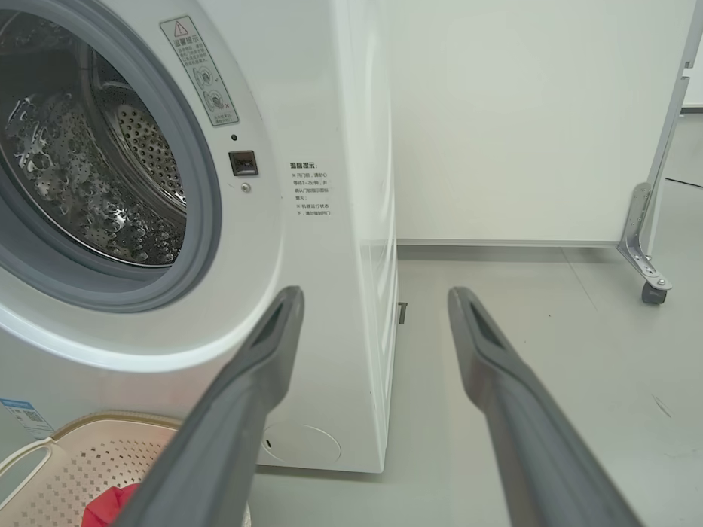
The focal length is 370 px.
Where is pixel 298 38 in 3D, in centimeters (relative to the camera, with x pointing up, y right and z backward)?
(15.0, -3.6, -25.7)

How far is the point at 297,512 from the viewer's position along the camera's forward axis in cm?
49.5

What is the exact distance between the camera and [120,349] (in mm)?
462

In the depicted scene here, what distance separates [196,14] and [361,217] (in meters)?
0.189

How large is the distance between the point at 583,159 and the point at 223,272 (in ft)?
2.686

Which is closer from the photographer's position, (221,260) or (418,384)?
(221,260)

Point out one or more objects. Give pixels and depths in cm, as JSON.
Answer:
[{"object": "caster", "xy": [647, 290], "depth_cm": 80.8}]

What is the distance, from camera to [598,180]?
2.759ft

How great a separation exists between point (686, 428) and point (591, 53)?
0.696m

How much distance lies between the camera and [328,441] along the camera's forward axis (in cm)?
48.0

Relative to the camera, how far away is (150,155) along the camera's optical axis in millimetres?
755

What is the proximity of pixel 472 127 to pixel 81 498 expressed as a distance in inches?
37.68

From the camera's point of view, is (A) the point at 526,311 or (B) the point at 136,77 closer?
(B) the point at 136,77

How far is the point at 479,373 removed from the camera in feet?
0.290

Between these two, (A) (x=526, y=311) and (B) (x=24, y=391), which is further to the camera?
(A) (x=526, y=311)

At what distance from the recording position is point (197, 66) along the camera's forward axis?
29.1 centimetres

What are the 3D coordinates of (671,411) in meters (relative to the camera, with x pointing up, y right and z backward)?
(-0.245, 0.534, -0.573)

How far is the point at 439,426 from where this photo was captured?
59.7 cm
